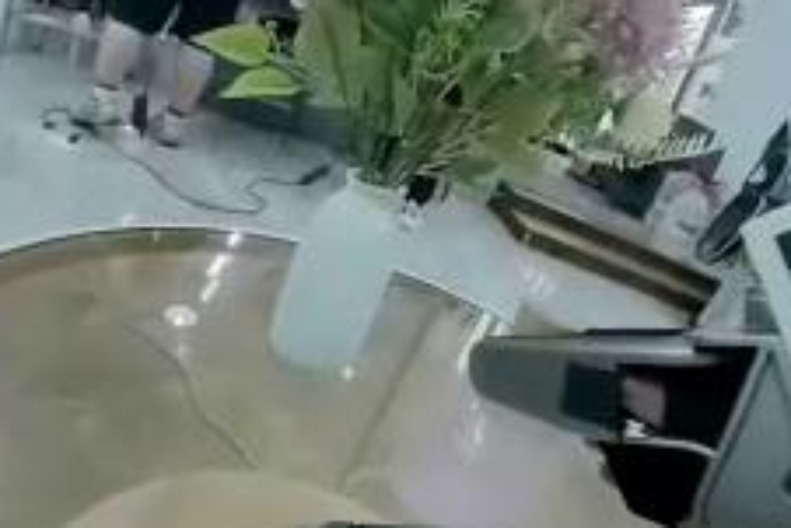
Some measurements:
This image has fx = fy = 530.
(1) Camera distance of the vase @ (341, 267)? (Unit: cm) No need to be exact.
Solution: Somewhere near 30cm.
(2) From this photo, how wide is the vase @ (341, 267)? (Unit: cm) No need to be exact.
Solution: Approximately 6cm.
